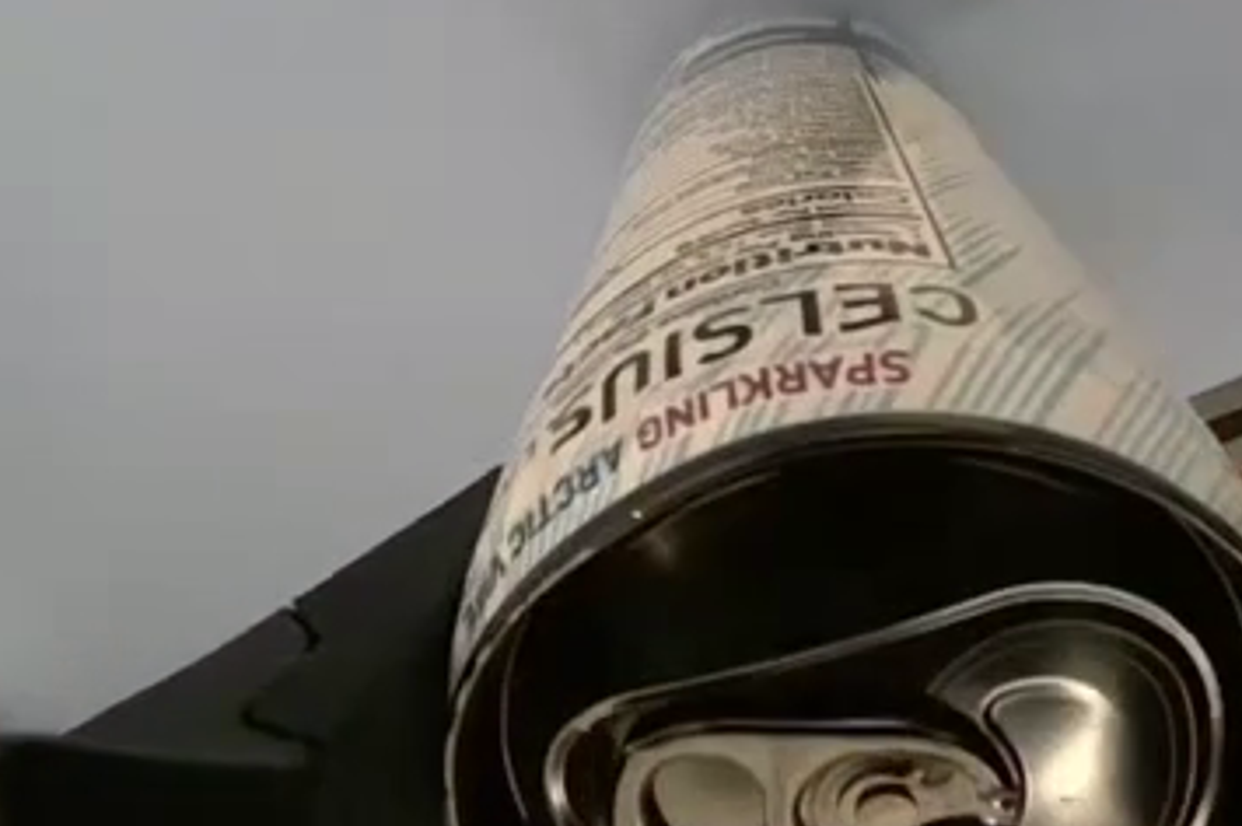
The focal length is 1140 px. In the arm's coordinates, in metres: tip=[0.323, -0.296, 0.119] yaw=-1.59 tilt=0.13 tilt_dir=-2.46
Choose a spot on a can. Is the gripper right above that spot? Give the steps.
Can: pixel (890, 677)
Going straight down, the gripper lands at: (838, 521)
Error right in the image ~ -0.002 m
Error up in the image ~ 0.013 m, ignoring height (the point only appears below the landing spot because of the viewpoint)
Image right, in the arm's axes = (cos(yaw), sin(yaw)) = (cos(-1.59), sin(-1.59)) = (-0.019, -1.000)
Image up, in the arm's axes = (-sin(yaw), cos(yaw)) = (1.000, -0.019)
Move = error right * image right + error up * image up = -0.002 * (-0.019, -1.000) + 0.013 * (1.000, -0.019) = (0.013, 0.002) m
Goal = tip + move = (0.323, -0.296) + (0.013, 0.002) = (0.336, -0.294) m
Distance to move = sqrt(0.013**2 + 0.002**2) = 0.013 m
Lined up (within 0.02 m)? 0.013 < 0.02, so yes
